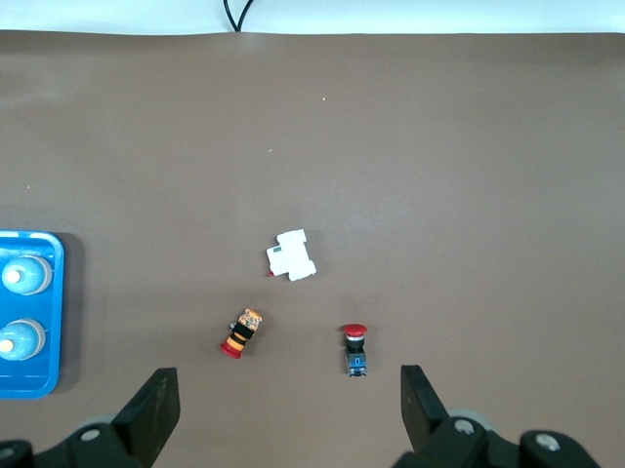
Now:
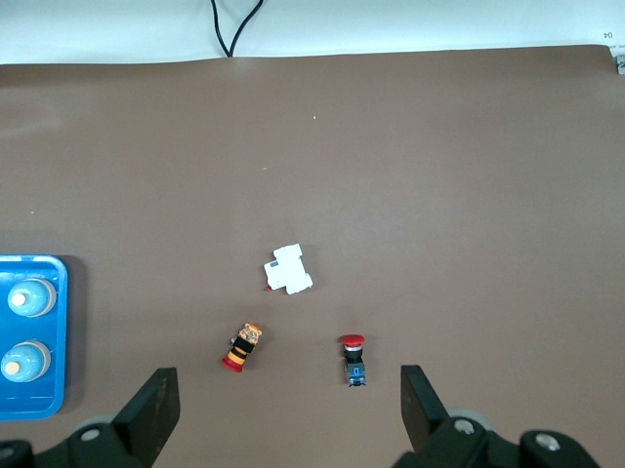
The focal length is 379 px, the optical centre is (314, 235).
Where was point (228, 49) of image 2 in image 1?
[236, 23]
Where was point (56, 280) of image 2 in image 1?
[52, 258]
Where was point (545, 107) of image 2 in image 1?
[563, 97]
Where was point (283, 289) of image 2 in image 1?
[286, 275]
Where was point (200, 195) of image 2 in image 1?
[203, 175]
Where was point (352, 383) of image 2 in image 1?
[352, 373]
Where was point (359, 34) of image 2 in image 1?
[374, 13]
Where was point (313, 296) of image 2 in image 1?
[316, 284]
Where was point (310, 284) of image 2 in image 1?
[313, 271]
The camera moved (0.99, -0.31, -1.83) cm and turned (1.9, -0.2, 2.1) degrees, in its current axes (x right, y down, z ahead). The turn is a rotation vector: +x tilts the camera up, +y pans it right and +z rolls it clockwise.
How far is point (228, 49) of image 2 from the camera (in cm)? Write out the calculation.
Match in image 1: (236, 23)
Lens distortion: small
Corrected for the turn = (236, 23) rotated by (-1.9, 0.2, -2.1) degrees = (231, 42)
Disparity in y = 42 - 49 = -7 px, too small to triangulate
Depth by eye: about 67.4 cm
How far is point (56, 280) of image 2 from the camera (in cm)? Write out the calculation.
Match in image 1: (52, 258)
Lens distortion: small
Corrected for the turn = (52, 258) rotated by (-1.9, 0.2, -2.1) degrees = (54, 280)
Disparity in x = 54 - 56 = -2 px, too small to triangulate
Depth by eye: about 63.6 cm
